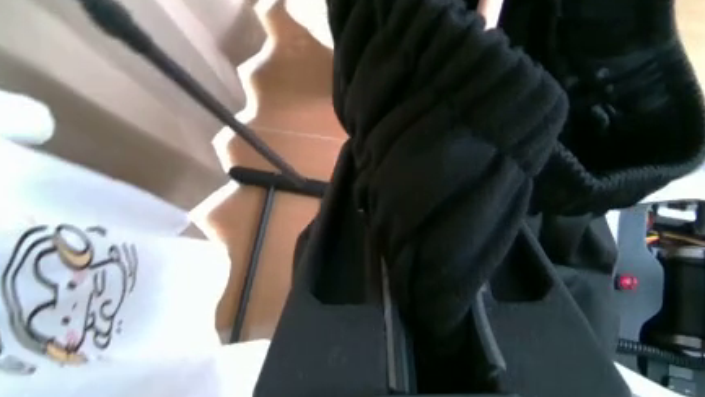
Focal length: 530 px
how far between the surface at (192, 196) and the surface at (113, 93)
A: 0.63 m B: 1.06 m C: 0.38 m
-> C: 0.38 m
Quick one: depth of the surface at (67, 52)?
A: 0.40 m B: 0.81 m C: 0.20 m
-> B: 0.81 m
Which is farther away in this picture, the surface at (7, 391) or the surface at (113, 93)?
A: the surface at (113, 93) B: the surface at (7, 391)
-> A: the surface at (113, 93)
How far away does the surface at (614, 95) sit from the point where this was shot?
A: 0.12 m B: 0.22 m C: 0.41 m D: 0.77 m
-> B: 0.22 m
